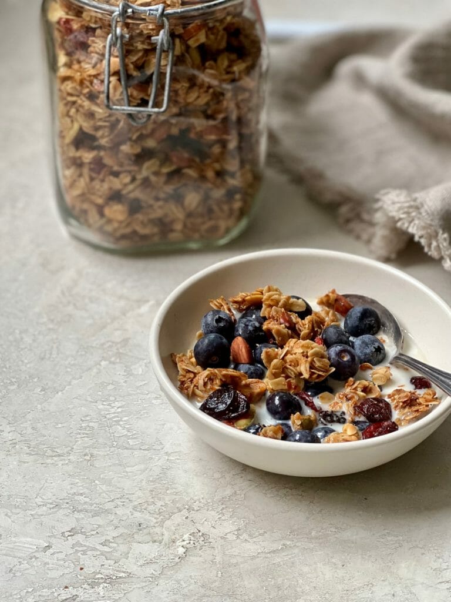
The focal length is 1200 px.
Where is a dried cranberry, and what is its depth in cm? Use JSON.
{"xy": [225, 404], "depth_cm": 54.3}
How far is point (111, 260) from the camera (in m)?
0.702
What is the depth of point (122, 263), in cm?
69.9
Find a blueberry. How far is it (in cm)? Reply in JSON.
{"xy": [282, 405], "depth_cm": 54.6}
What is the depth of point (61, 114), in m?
0.654
